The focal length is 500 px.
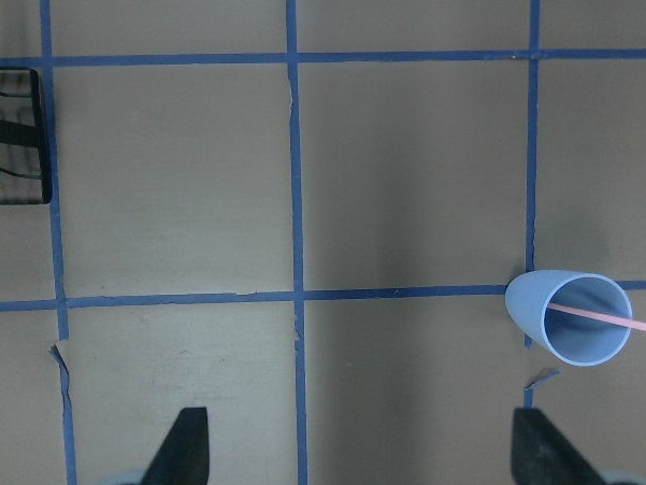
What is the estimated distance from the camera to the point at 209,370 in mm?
518

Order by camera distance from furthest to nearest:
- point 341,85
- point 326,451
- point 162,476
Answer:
point 326,451
point 341,85
point 162,476

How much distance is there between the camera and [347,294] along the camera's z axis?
20.35 inches

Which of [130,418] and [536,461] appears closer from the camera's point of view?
[536,461]

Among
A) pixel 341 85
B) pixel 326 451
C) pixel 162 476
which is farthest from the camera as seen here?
pixel 326 451

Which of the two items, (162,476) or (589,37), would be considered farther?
(589,37)

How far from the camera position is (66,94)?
0.488 metres

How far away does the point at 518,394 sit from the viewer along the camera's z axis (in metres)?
0.534

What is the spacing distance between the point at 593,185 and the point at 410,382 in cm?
28.1

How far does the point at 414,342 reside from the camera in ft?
1.719

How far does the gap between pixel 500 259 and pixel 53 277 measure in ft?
1.509

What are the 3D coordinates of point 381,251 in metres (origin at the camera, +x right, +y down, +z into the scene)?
(0.060, 0.009, 0.514)

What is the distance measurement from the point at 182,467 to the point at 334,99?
1.412 ft

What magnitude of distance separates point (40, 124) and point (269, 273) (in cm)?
26.8

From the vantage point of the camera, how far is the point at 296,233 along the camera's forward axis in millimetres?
510

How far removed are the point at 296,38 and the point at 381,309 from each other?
288 millimetres

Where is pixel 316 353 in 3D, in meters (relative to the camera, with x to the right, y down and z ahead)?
(-0.007, 0.116, 0.521)

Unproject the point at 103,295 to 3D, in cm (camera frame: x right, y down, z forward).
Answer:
(-22.4, 5.4, 50.7)

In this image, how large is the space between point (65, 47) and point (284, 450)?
1.526 feet

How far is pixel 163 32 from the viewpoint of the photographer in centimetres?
48.7

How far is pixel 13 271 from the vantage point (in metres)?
0.501

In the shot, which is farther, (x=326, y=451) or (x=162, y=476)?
(x=326, y=451)

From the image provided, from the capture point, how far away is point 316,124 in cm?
50.0
